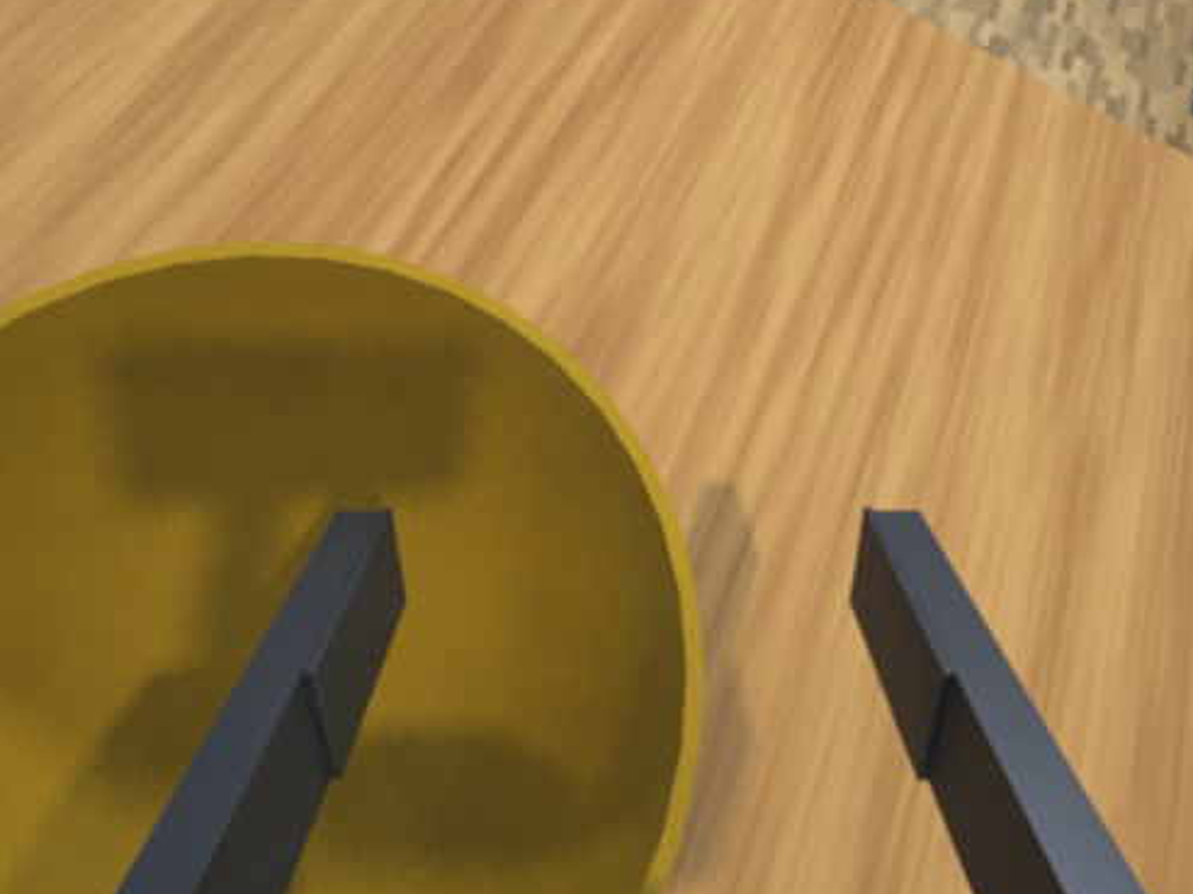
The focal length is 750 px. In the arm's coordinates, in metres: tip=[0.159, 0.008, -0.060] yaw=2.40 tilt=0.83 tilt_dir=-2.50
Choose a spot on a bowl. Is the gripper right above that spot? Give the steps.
Bowl: pixel (156, 555)
Spot straight below the gripper: (612, 564)
Error right in the picture ≈ -0.096 m
Error up in the picture ≈ 0.003 m
Picture right, in the arm's axes = (cos(yaw), sin(yaw)) = (cos(2.40), sin(2.40)) = (-0.737, 0.675)
Picture up, in the arm's axes = (-sin(yaw), cos(yaw)) = (-0.675, -0.737)
Move = error right × picture right + error up × picture up = -0.096 × (-0.737, 0.675) + 0.003 × (-0.675, -0.737) = (0.069, -0.067) m
New position = tip + move = (0.159, 0.008) + (0.069, -0.067) = (0.228, -0.059) m
Length of the move = √(0.069² + (-0.067)²) = 0.096 m
Lined up (within 0.02 m)? 0.096 ≥ 0.02, so no
